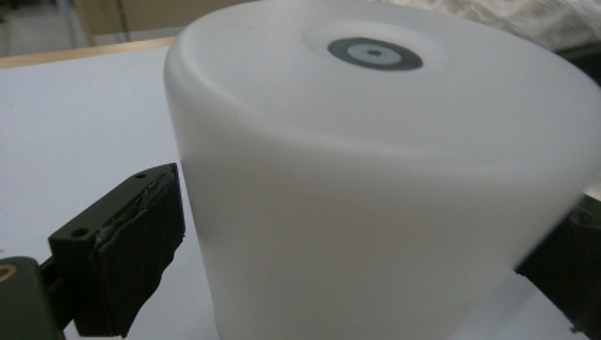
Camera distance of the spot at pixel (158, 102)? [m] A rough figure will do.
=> The camera is 0.27 meters from the spot at pixel (158, 102).
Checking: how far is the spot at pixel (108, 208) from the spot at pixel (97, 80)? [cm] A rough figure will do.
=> I get 29 centimeters.
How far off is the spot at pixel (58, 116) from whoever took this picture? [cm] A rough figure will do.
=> Around 24 centimeters.
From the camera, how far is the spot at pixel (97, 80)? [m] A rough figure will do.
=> Close to 0.30 meters.
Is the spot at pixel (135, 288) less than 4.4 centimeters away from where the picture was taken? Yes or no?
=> No
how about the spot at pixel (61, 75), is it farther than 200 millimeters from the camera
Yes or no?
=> Yes
